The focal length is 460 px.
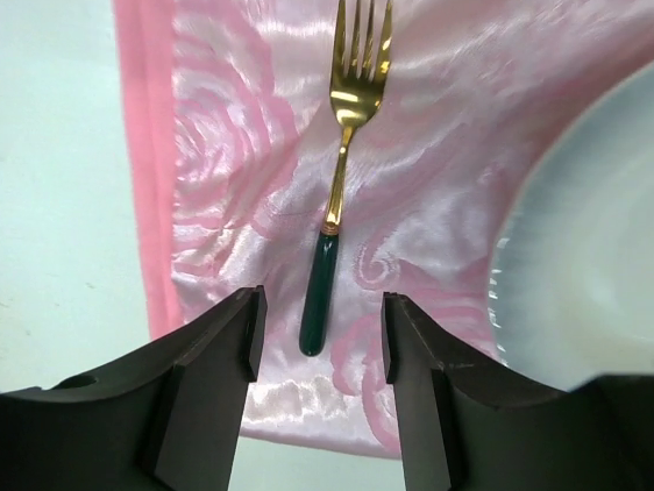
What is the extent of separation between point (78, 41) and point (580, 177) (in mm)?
226

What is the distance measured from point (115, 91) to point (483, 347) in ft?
0.765

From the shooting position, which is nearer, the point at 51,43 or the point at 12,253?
the point at 51,43

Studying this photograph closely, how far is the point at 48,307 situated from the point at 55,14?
6.66 inches

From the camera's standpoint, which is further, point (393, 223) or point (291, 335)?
point (291, 335)

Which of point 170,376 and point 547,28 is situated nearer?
point 170,376

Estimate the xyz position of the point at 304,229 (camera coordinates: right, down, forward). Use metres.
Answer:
(-0.011, -0.008, 0.231)

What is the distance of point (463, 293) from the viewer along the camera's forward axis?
0.241 metres

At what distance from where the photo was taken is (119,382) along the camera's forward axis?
0.248 ft

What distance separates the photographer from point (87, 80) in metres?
0.218

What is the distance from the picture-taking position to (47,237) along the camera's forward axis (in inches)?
10.26

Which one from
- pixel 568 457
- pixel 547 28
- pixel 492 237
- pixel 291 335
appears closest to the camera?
pixel 568 457

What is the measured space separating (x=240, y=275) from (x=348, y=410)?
0.114 metres

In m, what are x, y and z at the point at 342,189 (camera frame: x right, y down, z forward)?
(0.008, -0.027, 0.219)

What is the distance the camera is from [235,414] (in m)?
0.124

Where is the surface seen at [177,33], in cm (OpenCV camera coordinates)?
(-6.5, -9.3, 20.1)

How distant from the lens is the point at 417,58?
0.616 ft

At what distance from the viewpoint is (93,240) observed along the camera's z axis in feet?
0.844

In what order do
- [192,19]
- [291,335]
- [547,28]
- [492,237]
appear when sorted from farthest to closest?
[291,335] > [492,237] > [192,19] > [547,28]

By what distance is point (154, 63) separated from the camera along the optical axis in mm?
208

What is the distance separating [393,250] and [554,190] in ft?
0.269

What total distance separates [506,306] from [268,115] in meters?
0.139

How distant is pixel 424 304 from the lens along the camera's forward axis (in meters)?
0.248
